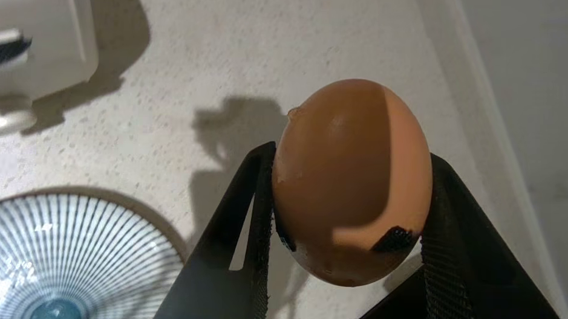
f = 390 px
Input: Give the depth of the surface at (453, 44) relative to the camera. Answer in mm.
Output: It's roughly 415 millimetres from the lens.
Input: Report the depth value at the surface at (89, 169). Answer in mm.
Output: That's 269 millimetres.
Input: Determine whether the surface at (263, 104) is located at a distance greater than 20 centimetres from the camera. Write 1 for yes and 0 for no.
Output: 1
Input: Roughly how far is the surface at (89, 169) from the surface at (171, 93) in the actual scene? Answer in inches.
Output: They're about 3.2 inches apart.
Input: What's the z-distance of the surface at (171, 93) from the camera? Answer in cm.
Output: Roughly 30.4 centimetres.
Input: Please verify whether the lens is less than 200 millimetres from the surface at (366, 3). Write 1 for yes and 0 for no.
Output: 0
